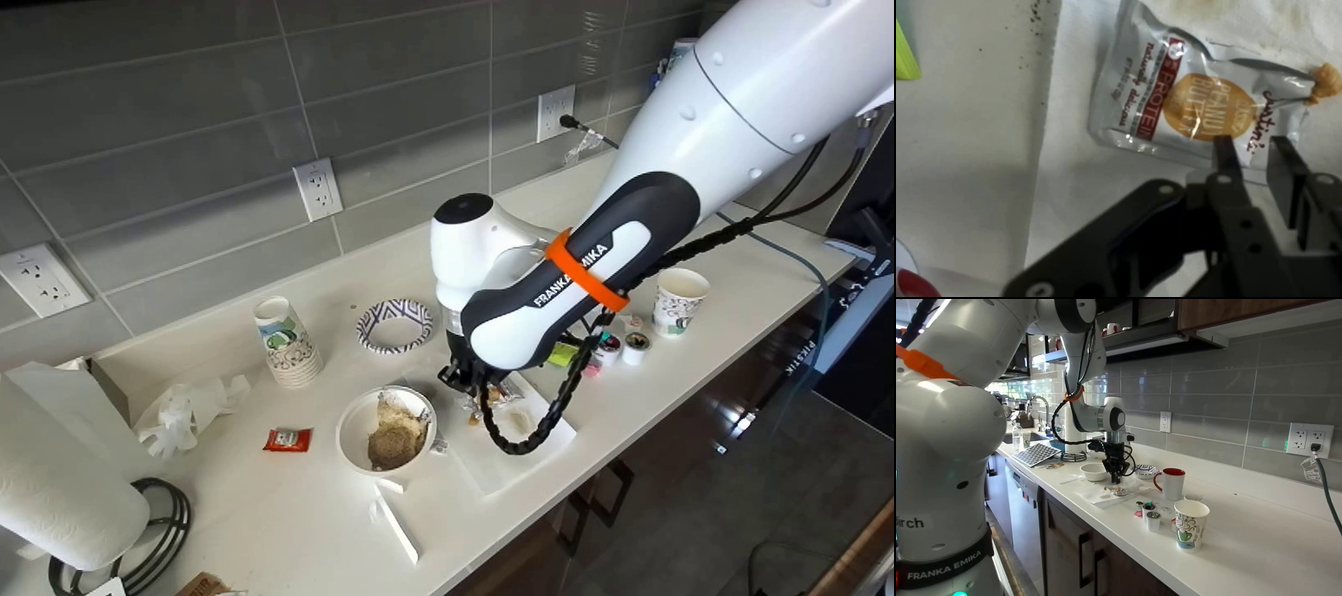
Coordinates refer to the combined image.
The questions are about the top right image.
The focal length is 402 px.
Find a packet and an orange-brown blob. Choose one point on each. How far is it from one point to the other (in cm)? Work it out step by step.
Packet: at (1201, 102), depth ≈ 18.7 cm
Orange-brown blob: at (1329, 84), depth ≈ 18.5 cm
Difference across the image ≈ 5.9 cm
Depth difference = 18.7 - 18.5 = 0.2 cm
Total distance = sqrt(difference across the image^2 + depth difference^2) = sqrt(5.9^2 + 0.2^2) = 5.9 cm
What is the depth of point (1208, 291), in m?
0.09
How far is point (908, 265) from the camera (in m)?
0.23
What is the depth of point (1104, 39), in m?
0.18
